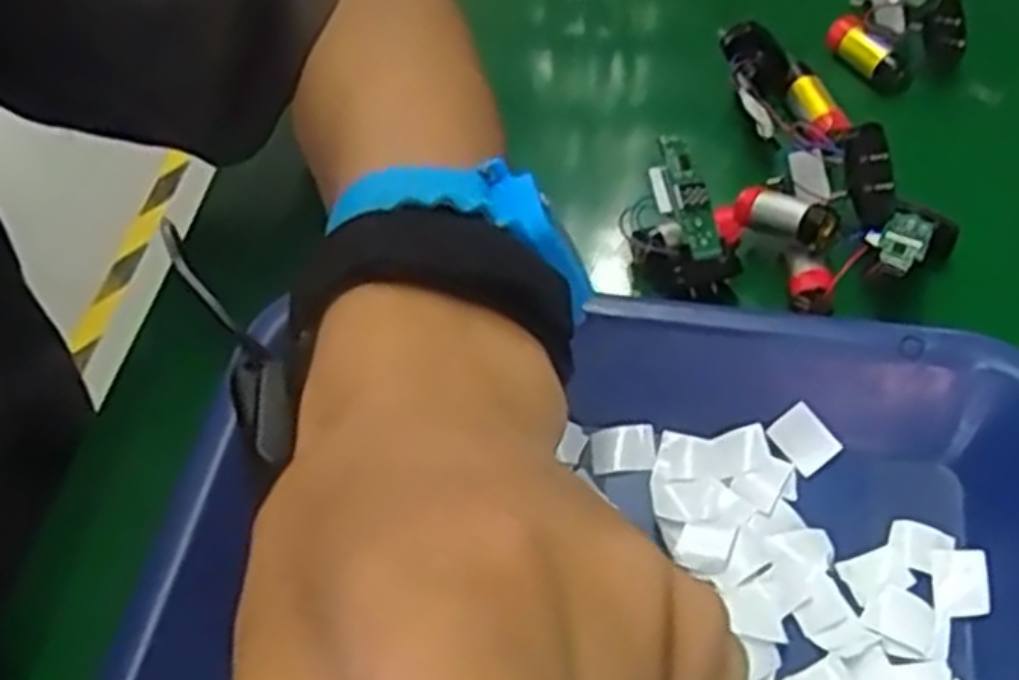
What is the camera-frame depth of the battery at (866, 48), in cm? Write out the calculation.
Opposite edges: (830, 24), (905, 85)
True size across the line of sight ≈ 4.0 cm
Apparent size = √((905 - 830)² + (85 - 24)²) = 97 px
Focal length ≈ 1010 px
Depth = focal length · true size / apparent size = 1010 · 4.0 / 97 = 41.6 cm
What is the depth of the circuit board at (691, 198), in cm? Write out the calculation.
Opposite edges: (658, 138), (718, 258)
True size across the line of sight ≈ 4.5 cm
Apparent size = √((718 - 658)² + (258 - 138)²) = 134 px
Depth = focal length · true size / apparent size = 1010 · 4.5 / 134 = 33.9 cm
